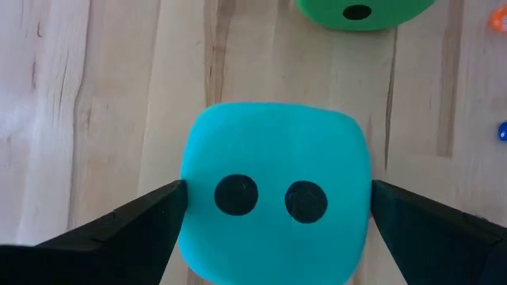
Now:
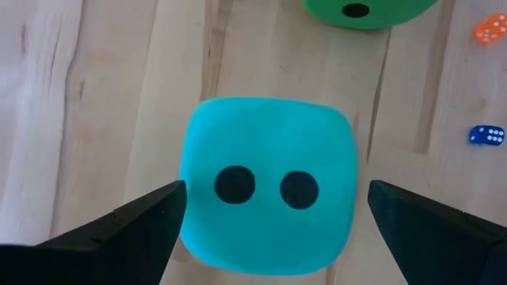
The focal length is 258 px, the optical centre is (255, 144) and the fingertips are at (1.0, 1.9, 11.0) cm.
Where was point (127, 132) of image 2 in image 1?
[134, 156]
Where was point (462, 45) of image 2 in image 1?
[478, 36]
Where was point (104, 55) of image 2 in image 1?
[109, 82]
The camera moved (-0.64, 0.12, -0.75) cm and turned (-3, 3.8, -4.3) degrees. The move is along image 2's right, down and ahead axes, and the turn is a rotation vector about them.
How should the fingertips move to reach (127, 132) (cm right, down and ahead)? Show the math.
Same point in image 1: (134, 156)
Lens distortion: small
With the camera's turn undone = (134, 156) rotated by (3, -3.8, 4.3) degrees = (112, 133)
Shift in x = 112 - 127 = -15 px
Pixels from centre = 112 - 255 = -143 px
Depth = (focal length × move right - pixels from centre × move ahead) / shift = (258 × (-0.64) - (-143) × (-0.75)) / (-15) = (-165.12 - 107.25) / (-15) = -272.37 / (-15) = 18.2 cm
Right of the camera = (x - centre x) × depth / focal length = (127 - 255) × 18.2 / 258 = -9.0 cm
Down from the camera = (y - centre y) × depth / focal length = (132 - 144) × 18.2 / 258 = -0.8 cm
Offset = (right, down, depth) - fingertips = (-9.0, -0.8, 18.2) - (1.0, 1.9, 11.0) = (-10.0, -2.7, 7.2) cm
Between the fingers? no
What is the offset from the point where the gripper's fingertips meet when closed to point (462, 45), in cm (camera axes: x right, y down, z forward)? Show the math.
Same point in image 1: (478, 36)
Lens distortion: small
With the camera's turn undone = (478, 36) rotated by (3, -3.8, 4.3) degrees = (461, 42)
Shift in y = 42 - 45 = -3 px, too small to triangulate
Depth ≈ 19.2 cm
Right of the camera ≈ 15.6 cm
Down from the camera ≈ -7.5 cm
Offset = (right, down, depth) - fingertips = (15.6, -7.5, 19.2) - (1.0, 1.9, 11.0) = (14.6, -9.4, 8.2) cm
Between the fingers? no
